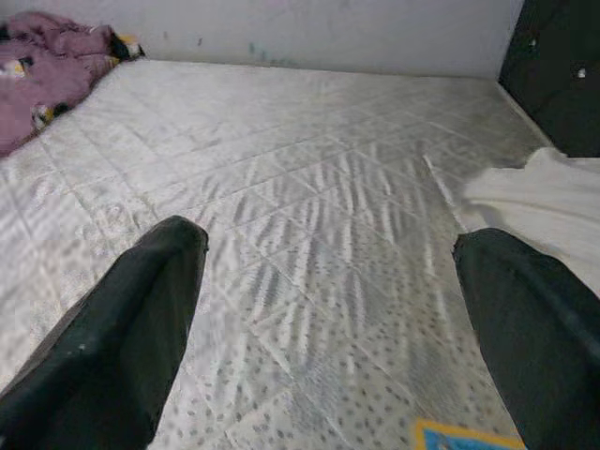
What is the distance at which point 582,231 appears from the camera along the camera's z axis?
0.497 meters

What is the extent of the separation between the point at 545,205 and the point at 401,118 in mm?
590

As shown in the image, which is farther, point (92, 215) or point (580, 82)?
point (580, 82)

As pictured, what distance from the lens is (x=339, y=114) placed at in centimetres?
108.7

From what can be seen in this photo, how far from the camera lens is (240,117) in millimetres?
1060

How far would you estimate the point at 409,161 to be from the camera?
2.958 feet

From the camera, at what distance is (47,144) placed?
934mm

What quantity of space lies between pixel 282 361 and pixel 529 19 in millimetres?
1228

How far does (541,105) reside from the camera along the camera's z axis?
3.388 feet

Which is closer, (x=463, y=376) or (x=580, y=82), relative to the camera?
(x=463, y=376)

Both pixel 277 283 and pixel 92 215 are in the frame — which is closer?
pixel 277 283

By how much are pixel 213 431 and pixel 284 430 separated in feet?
0.265

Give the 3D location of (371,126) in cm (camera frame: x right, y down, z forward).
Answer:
(19.6, -25.7, 103.9)

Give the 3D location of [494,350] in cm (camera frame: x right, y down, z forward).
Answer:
(4.4, 2.9, 8.6)

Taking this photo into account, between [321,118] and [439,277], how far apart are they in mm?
605

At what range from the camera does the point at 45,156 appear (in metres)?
0.891

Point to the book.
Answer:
[459, 437]

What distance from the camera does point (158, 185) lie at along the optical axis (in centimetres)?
80.3
